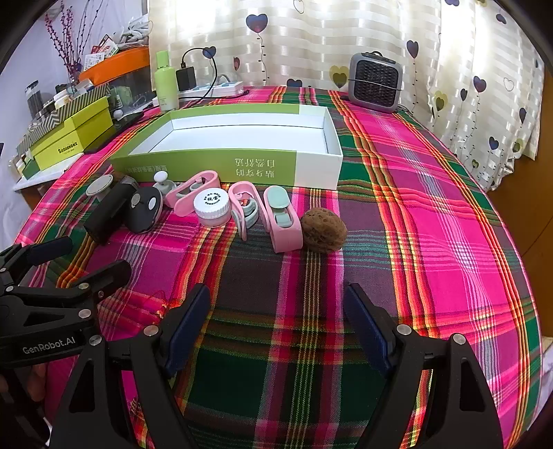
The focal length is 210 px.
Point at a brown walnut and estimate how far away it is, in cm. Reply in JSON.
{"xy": [323, 230], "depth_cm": 12.6}
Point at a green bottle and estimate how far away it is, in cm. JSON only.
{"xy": [166, 83], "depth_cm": 32.8}
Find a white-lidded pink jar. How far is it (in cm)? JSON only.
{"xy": [212, 207], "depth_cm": 14.4}
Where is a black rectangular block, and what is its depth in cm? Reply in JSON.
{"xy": [109, 212], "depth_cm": 14.0}
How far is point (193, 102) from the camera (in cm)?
41.9
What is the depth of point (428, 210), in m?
0.17
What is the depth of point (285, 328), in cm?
10.7
